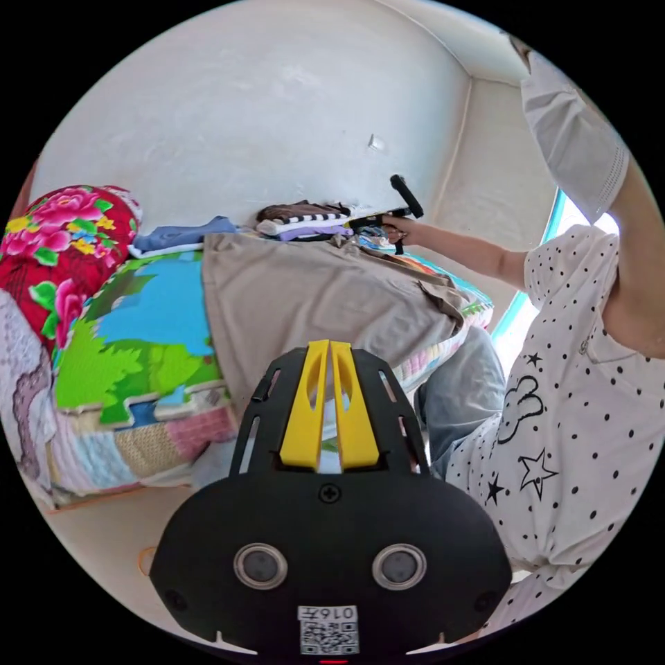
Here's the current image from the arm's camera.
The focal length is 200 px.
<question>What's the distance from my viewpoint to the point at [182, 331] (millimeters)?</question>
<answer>Somewhere near 255 mm.</answer>
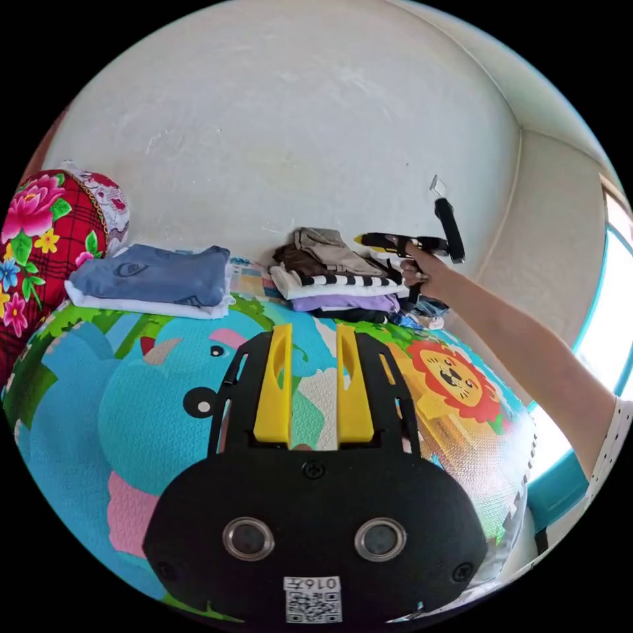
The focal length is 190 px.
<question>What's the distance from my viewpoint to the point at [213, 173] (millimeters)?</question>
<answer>Somewhere near 501 mm.</answer>
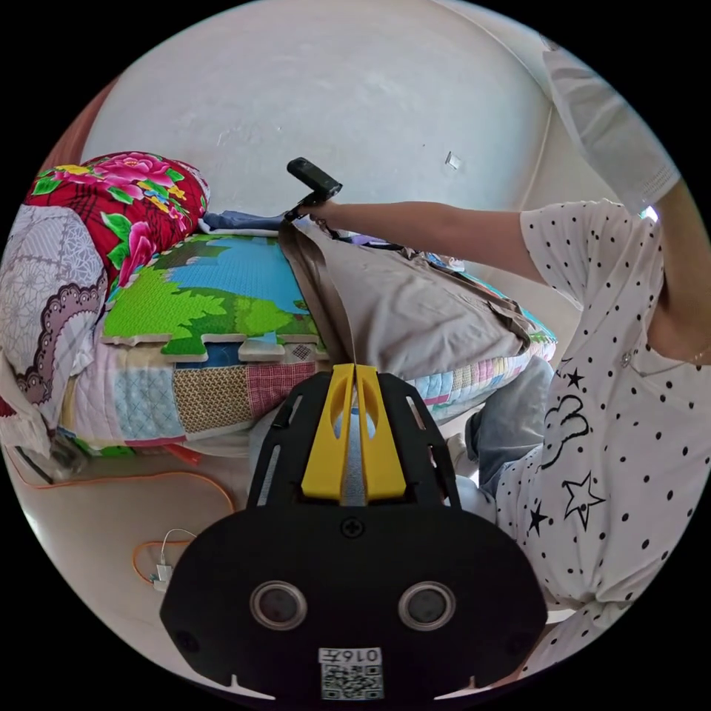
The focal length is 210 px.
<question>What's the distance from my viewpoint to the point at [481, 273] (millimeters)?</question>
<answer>Somewhere near 1849 mm.</answer>
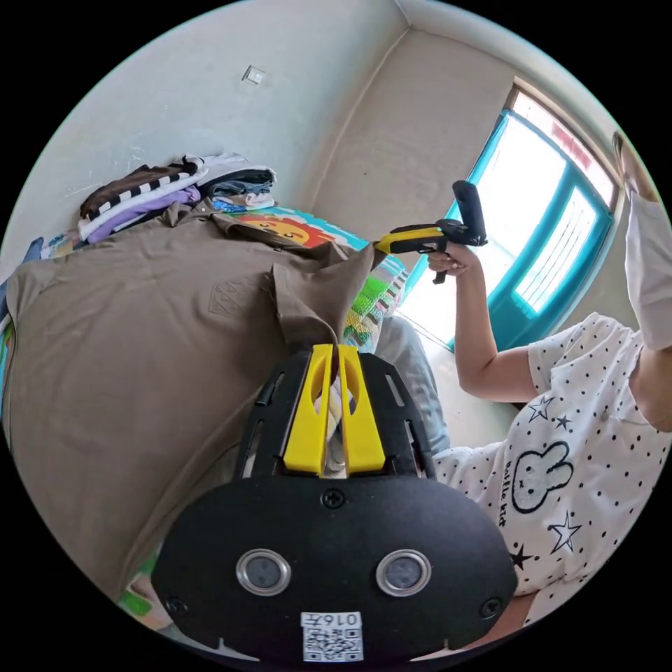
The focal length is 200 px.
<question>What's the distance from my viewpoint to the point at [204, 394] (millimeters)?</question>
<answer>Somewhere near 176 mm.</answer>
